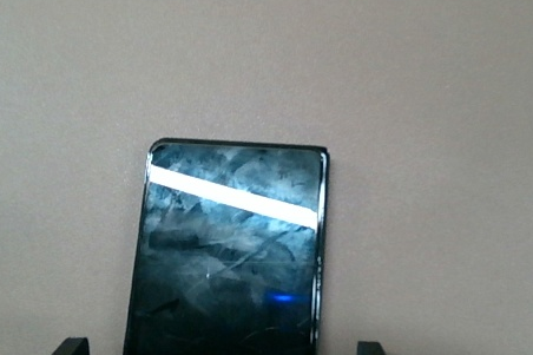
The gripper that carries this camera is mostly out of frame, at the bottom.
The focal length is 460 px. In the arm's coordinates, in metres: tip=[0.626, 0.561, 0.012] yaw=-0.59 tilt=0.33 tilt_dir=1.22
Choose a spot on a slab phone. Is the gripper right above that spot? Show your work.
Slab phone: pixel (225, 293)
Going straight down, the gripper lands at: (228, 351)
Error right in the picture ≈ -0.001 m
Error up in the picture ≈ 0.021 m
Picture right, in the arm's axes = (cos(yaw), sin(yaw)) = (cos(-0.59), sin(-0.59)) = (0.831, -0.556)
Picture up, in the arm's axes = (-sin(yaw), cos(yaw)) = (0.556, 0.831)
Move = error right * picture right + error up * picture up = -0.001 * (0.831, -0.556) + 0.021 * (0.556, 0.831) = (0.011, 0.018) m
New position = tip + move = (0.626, 0.561) + (0.011, 0.018) = (0.637, 0.579) m
Distance to move = sqrt(0.011^2 + 0.018^2) = 0.021 m
Lined up (within 0.02 m)? 0.021 >= 0.02, so no
